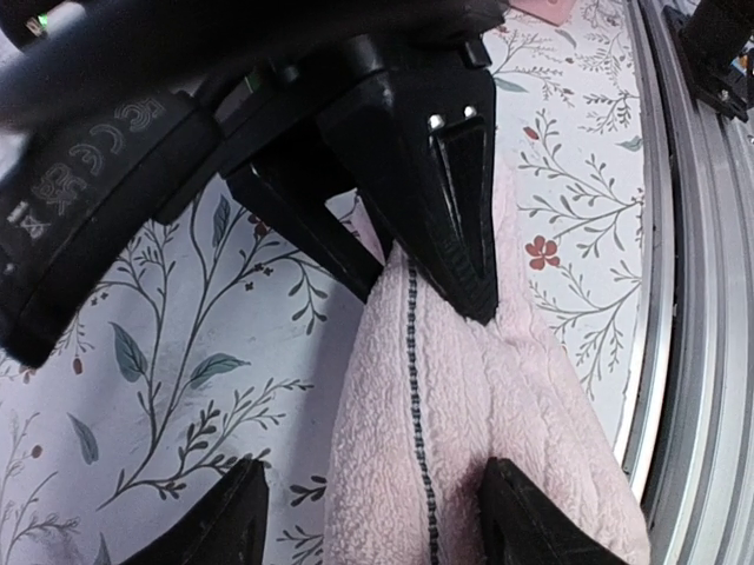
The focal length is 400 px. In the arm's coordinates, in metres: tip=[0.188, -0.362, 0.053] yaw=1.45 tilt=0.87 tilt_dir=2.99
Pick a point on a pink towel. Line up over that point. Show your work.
Pink towel: pixel (445, 393)
Spot straight below the gripper: (374, 479)
Gap right in the image ~ 0.018 m
Gap up in the image ~ 0.022 m
Image right, in the arm's axes = (cos(yaw), sin(yaw)) = (cos(1.45), sin(1.45)) = (0.121, 0.993)
Image up, in the arm's axes = (-sin(yaw), cos(yaw)) = (-0.993, 0.121)
Move = gap right * image right + gap up * image up = 0.018 * (0.121, 0.993) + 0.022 * (-0.993, 0.121) = (-0.020, 0.021) m
Target = tip + move = (0.188, -0.362) + (-0.020, 0.021) = (0.168, -0.341) m
Length of the move = sqrt((-0.020)**2 + 0.021**2) = 0.029 m
Lined up to begin with (within 0.02 m)? 0.029 >= 0.02, so no
